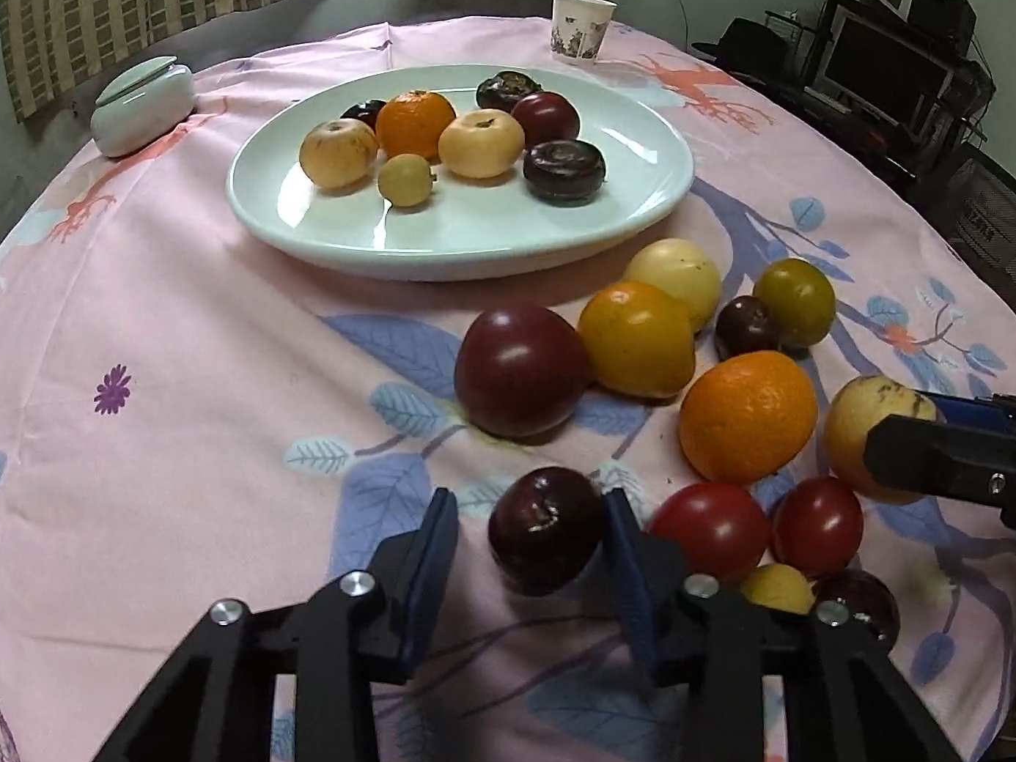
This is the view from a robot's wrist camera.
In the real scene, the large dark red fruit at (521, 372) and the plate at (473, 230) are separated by 10.3 centimeters, point to point.
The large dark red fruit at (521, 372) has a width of 3.7 centimeters.
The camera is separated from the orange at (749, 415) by 11.4 centimeters.
